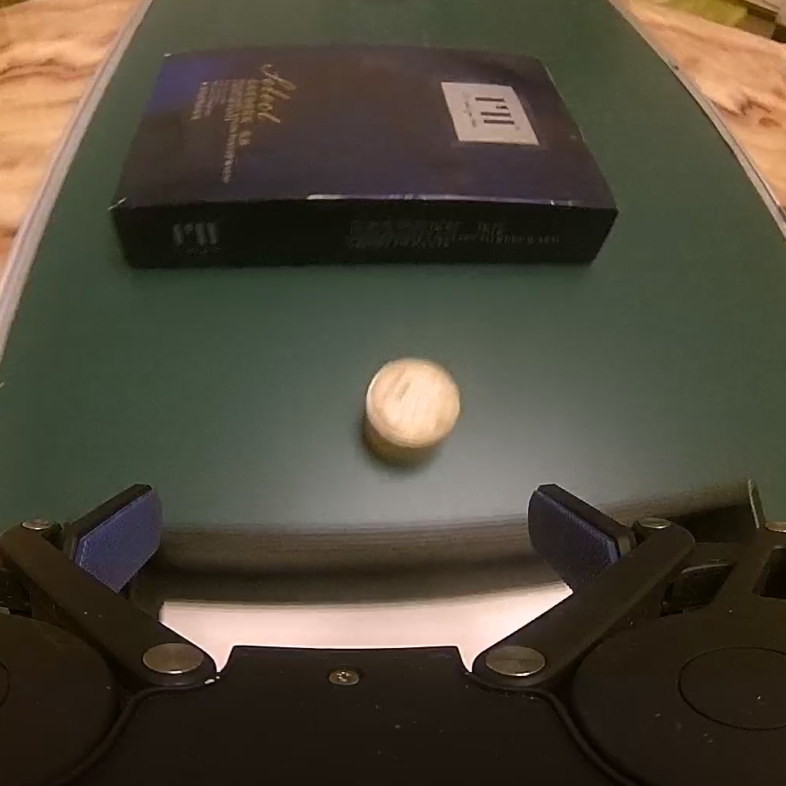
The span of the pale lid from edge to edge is 0.042 m.
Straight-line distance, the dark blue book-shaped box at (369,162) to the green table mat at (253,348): 0.119 m.
